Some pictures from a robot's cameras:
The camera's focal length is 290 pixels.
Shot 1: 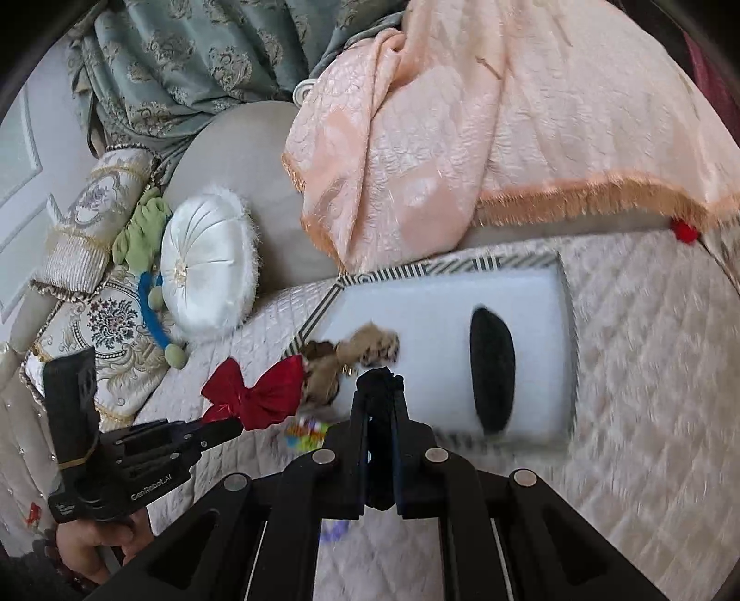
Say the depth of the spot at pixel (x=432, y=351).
30.4 cm
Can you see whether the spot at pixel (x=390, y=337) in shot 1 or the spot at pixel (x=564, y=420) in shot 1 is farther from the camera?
the spot at pixel (x=390, y=337) in shot 1
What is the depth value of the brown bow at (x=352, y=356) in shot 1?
32.2 cm
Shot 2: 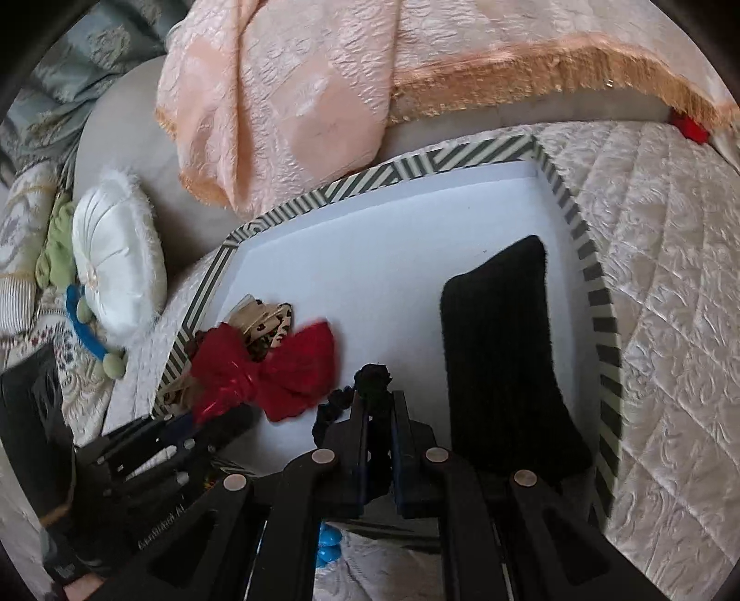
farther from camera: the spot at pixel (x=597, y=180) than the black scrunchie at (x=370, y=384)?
yes
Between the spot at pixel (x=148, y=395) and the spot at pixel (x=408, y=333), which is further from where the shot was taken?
the spot at pixel (x=148, y=395)
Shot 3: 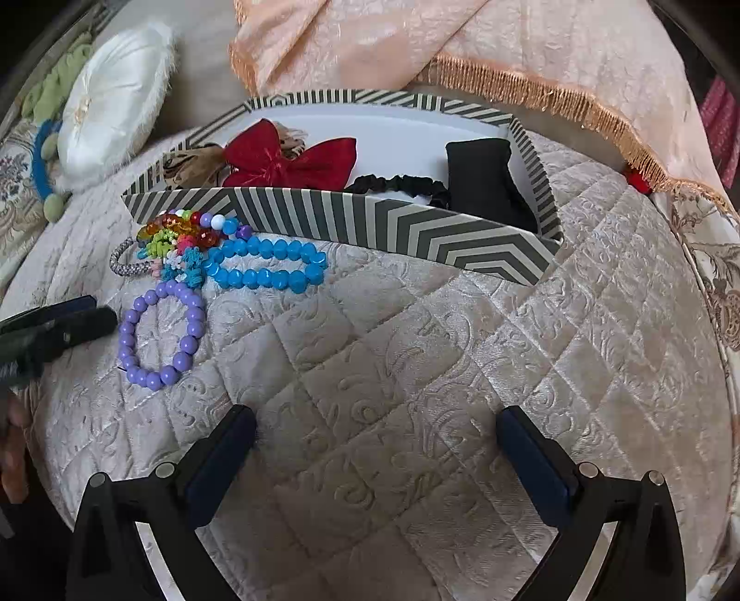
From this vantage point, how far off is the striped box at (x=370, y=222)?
13.5 cm
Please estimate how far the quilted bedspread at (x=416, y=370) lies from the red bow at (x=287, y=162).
16.4 cm
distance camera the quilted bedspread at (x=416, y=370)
11.9 cm
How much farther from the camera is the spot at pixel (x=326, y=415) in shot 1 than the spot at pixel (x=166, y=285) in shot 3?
12.6 cm
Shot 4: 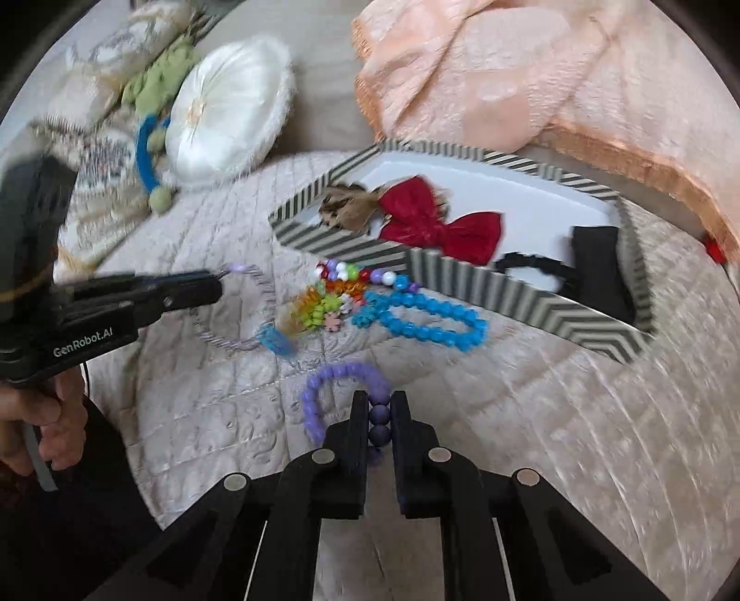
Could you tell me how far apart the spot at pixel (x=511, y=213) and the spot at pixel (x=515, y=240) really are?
4.9 cm
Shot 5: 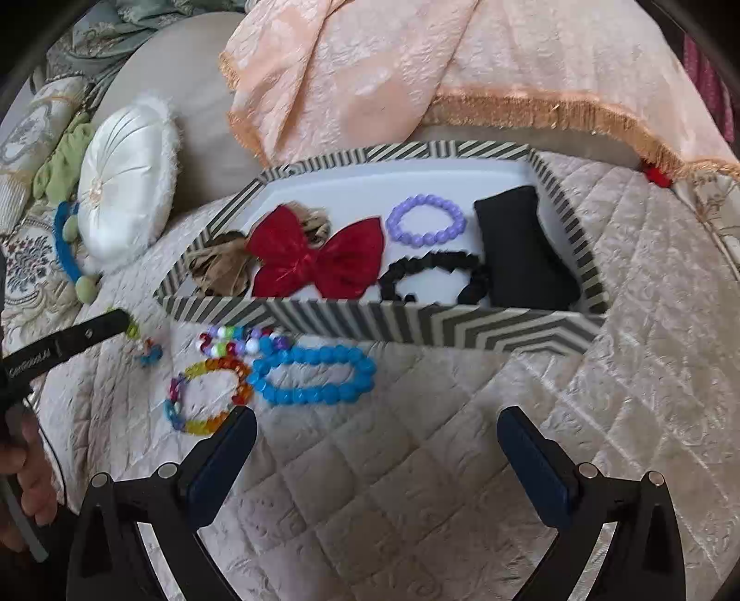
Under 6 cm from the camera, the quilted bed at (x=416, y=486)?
no
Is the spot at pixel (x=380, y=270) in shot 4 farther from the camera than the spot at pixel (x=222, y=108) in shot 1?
no
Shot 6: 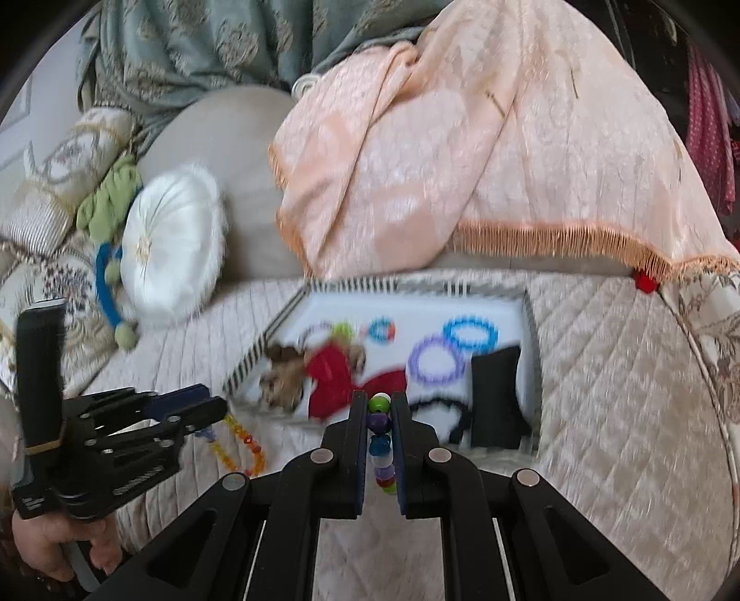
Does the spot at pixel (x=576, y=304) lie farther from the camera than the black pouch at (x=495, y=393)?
yes
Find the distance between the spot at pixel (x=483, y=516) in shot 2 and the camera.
5.3 cm
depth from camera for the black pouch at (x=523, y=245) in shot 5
14.4 cm
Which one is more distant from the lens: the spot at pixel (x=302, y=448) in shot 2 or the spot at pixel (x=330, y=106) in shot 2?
the spot at pixel (x=330, y=106) in shot 2
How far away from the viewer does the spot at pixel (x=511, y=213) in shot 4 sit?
25.2 cm
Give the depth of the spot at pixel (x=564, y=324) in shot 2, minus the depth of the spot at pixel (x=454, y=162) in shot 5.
-14.5 cm
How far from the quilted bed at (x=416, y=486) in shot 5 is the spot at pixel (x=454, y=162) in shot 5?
29.7 cm
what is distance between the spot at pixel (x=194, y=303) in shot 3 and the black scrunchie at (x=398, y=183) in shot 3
14.8 cm
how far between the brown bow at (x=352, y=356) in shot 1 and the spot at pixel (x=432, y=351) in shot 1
9.0 cm
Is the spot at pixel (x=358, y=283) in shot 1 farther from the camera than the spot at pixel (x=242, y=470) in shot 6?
yes
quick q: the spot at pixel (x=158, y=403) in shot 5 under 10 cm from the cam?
no
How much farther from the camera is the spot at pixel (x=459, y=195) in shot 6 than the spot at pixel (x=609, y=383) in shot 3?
25.4 cm
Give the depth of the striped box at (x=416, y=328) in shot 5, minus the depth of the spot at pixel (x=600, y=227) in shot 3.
-3.9 cm
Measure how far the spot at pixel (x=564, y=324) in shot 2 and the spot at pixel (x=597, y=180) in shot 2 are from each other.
13.2 cm
